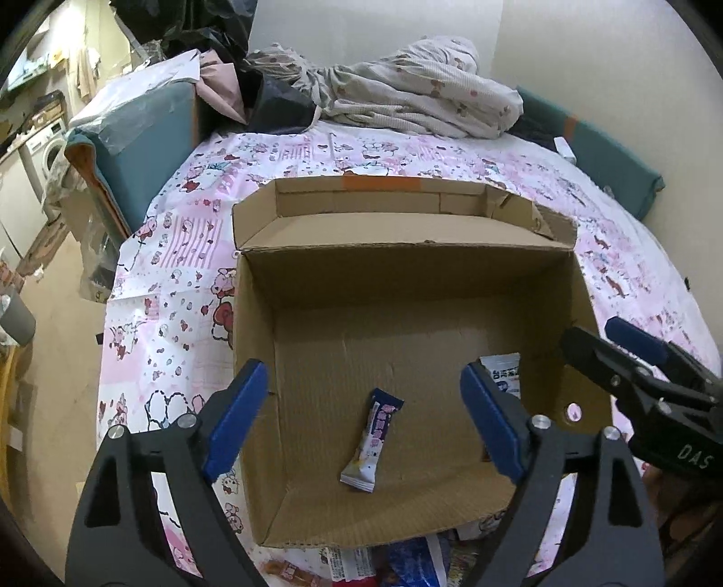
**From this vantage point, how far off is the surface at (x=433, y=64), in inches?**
27.0 in

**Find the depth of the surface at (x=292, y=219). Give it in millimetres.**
279 mm

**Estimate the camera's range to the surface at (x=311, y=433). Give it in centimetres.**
21.3 cm

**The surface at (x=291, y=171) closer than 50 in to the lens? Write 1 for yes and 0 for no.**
1

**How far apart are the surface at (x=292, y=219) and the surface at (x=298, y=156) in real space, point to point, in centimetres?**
37.6 cm

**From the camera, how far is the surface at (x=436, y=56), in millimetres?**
766 mm

